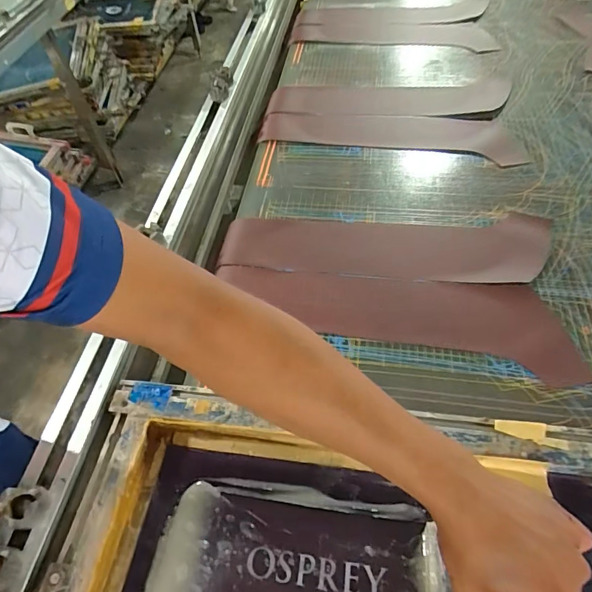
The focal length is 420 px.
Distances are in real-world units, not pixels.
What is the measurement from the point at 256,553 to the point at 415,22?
3.543 feet

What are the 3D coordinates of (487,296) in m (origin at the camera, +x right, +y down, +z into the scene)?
(0.249, 0.001, 0.543)

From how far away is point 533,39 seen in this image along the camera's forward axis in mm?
893

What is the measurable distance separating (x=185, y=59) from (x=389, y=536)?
107.09 inches

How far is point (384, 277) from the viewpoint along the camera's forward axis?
577 mm

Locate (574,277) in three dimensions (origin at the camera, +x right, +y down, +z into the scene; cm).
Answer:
(36.7, -2.5, 55.1)

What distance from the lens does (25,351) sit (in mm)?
1398

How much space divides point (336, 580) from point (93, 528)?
0.762 feet

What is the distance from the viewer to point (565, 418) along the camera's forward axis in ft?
1.48

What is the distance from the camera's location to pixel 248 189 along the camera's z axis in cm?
70.1

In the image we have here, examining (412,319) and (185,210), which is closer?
(412,319)

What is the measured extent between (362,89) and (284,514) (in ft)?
2.56

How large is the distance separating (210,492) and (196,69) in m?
2.48

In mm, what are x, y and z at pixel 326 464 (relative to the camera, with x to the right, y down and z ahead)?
(32, 177, 439)

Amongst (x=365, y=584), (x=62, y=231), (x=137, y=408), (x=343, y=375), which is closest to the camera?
(x=62, y=231)

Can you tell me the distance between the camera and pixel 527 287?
1.781 ft

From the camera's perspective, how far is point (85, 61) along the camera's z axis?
66.81 inches

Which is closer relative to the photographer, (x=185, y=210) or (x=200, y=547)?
(x=200, y=547)

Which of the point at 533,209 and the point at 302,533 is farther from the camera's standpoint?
the point at 533,209

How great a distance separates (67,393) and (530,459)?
48.8 centimetres

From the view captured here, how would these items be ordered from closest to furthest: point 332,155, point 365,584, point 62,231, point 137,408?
1. point 62,231
2. point 365,584
3. point 137,408
4. point 332,155

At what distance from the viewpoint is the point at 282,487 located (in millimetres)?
427

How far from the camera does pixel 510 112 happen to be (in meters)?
0.76
